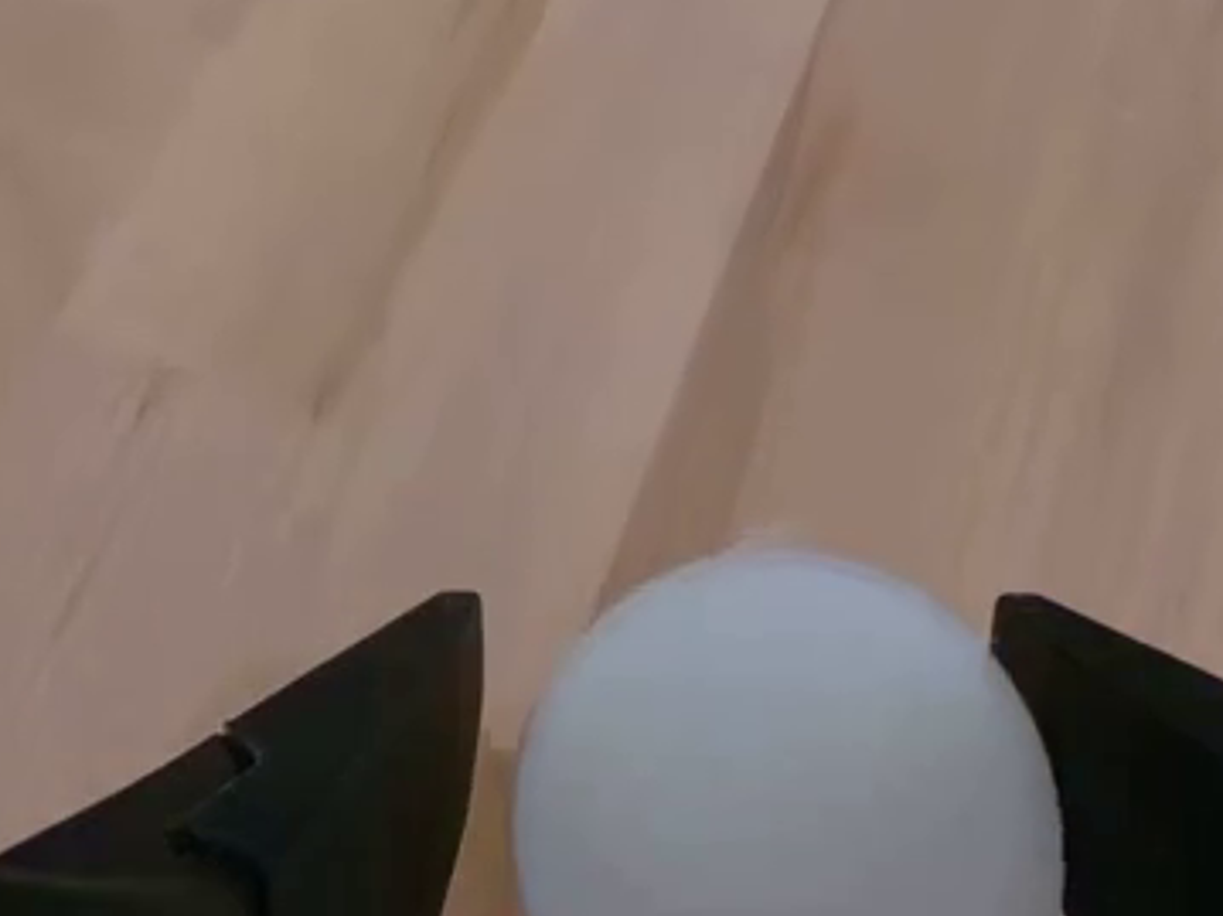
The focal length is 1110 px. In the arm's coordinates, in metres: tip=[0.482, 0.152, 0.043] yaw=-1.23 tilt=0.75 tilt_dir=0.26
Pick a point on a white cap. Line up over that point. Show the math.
White cap: pixel (781, 788)
Going straight down, the gripper lands at: (755, 637)
Error right in the image ≈ 0.000 m
Error up in the image ≈ -0.016 m
Image right, in the arm's axes = (cos(yaw), sin(yaw)) = (cos(-1.23), sin(-1.23)) = (0.334, -0.942)
Image up, in the arm's axes = (-sin(yaw), cos(yaw)) = (0.942, 0.334)
Move = error right * image right + error up * image up = 0.000 * (0.334, -0.942) + (-0.016) * (0.942, 0.334) = (-0.015, -0.005) m
Goal = tip + move = (0.482, 0.152) + (-0.015, -0.005) = (0.467, 0.147) m
Distance to move = sqrt((-0.015)^2 + (-0.005)^2) = 0.016 m
Lined up to begin with (within 0.02 m)? 0.016 < 0.02, so yes
